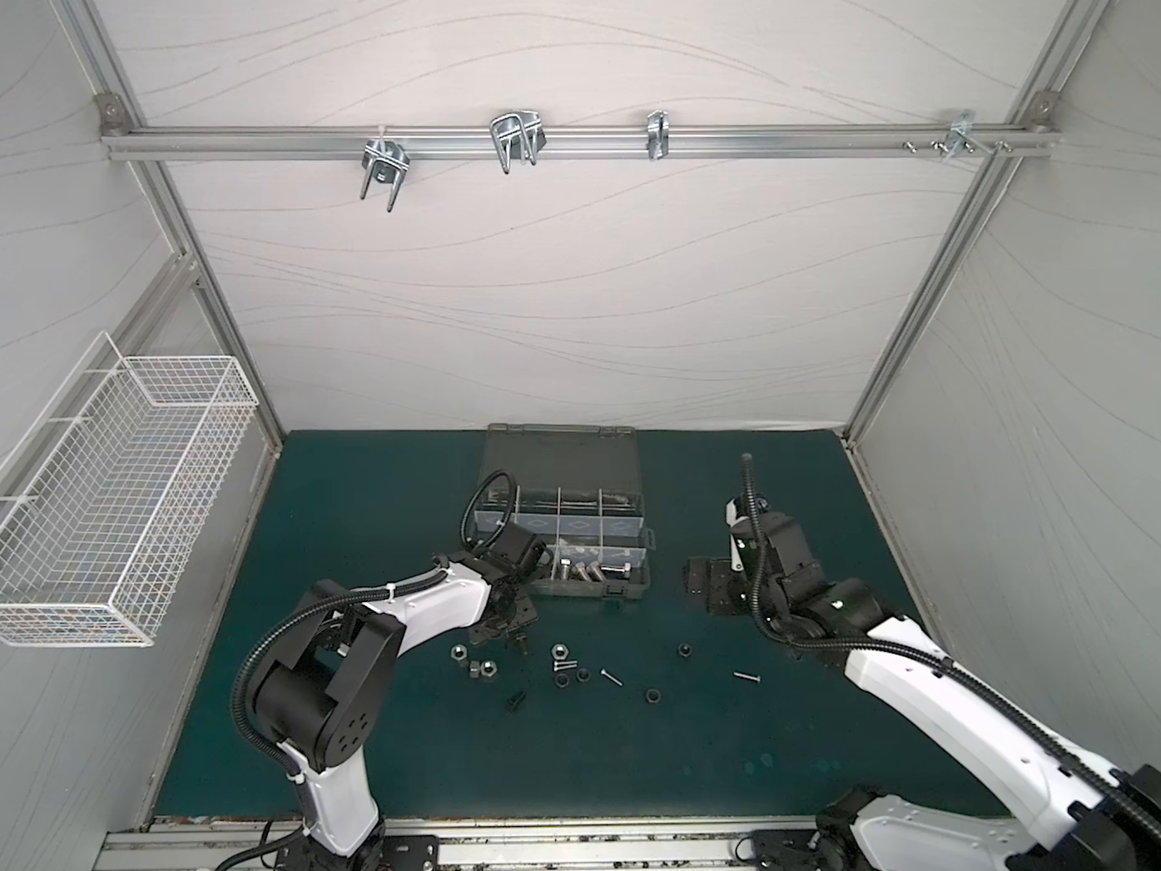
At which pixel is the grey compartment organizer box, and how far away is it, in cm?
(583, 488), 109.9 cm
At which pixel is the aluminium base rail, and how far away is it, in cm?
(683, 870), 76.6 cm
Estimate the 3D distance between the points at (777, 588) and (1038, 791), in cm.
24.0
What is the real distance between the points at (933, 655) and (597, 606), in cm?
55.8
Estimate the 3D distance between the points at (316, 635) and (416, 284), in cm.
67.6
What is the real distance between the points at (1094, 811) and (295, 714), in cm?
57.3
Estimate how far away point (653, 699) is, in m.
0.887
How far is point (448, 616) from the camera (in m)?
0.621
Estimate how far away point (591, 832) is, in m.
0.786
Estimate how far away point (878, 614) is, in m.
0.552
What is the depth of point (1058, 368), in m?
0.799
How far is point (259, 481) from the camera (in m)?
1.220
